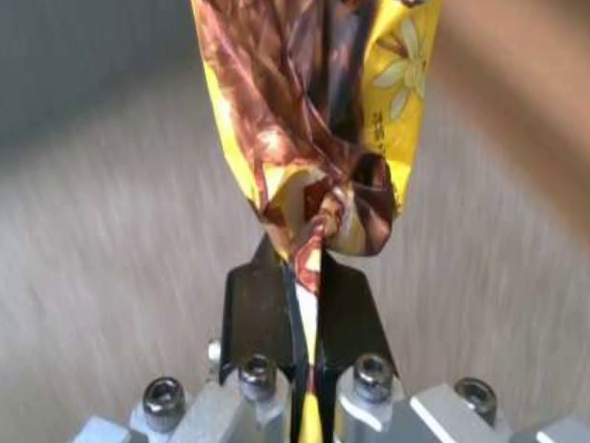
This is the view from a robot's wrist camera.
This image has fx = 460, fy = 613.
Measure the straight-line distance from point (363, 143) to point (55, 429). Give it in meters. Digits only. 0.322
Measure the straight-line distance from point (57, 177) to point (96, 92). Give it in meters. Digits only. 0.079
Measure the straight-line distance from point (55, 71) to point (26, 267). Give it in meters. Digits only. 0.142
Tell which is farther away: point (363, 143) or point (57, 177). point (57, 177)
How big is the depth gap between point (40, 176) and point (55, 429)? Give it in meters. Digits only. 0.124
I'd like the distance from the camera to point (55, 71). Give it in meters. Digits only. 0.422
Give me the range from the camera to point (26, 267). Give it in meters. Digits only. 0.409
